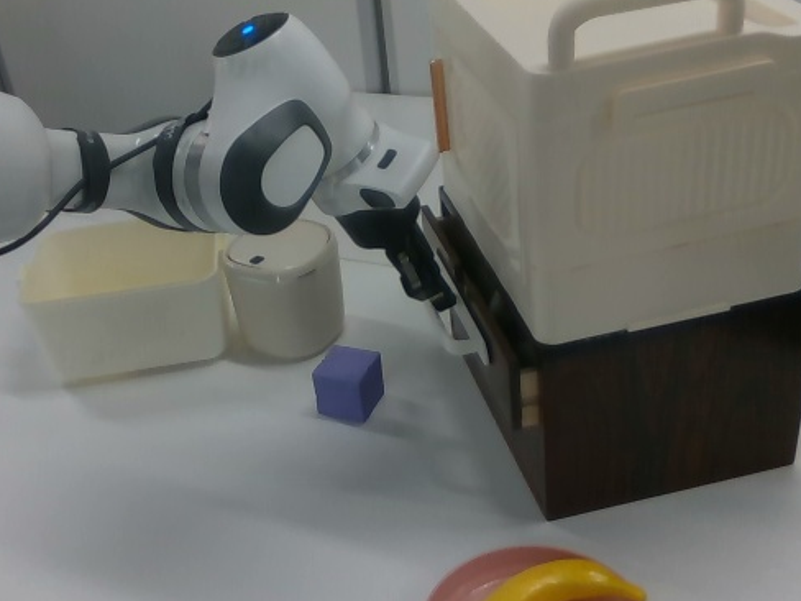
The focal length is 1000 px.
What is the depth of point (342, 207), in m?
0.877
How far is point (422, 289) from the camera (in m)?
0.929
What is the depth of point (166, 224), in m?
0.861
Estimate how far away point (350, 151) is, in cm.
84.4
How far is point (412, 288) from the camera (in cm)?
92.3
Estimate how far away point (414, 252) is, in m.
0.928
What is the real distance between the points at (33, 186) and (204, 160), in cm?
16.8
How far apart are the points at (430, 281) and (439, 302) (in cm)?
8.2
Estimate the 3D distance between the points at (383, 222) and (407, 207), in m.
0.028
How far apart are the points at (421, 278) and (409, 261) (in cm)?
1.9
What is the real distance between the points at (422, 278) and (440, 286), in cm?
4.4
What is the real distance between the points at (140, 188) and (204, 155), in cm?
8.6
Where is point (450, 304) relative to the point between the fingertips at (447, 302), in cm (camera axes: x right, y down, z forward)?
0.2, 0.2, -1.7
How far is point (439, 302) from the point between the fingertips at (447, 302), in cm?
2.3
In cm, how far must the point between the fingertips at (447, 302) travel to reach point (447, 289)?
2.5
